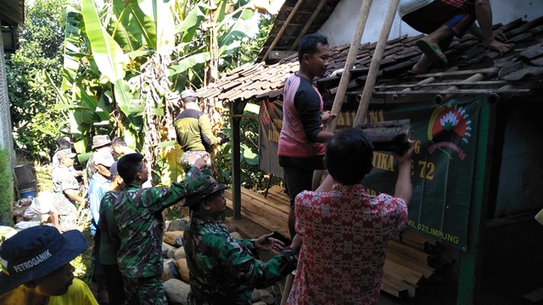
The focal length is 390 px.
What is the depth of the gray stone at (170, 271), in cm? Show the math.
Opposite edges: (170, 258), (170, 279)
True size ≈ 28.2 cm
Size in the image = 279 − 258 = 21 px
Depth = focal length × true size ÷ size in the image = 390 × 28.2 ÷ 21 = 523.7 cm
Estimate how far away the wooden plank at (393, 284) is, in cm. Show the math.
Opposite edges: (381, 281), (409, 294)
True size ≈ 34.6 cm
Size in the image = √((409 − 381)² + (294 − 281)²) = 31 px
Depth = focal length × true size ÷ size in the image = 390 × 34.6 ÷ 31 = 435.3 cm
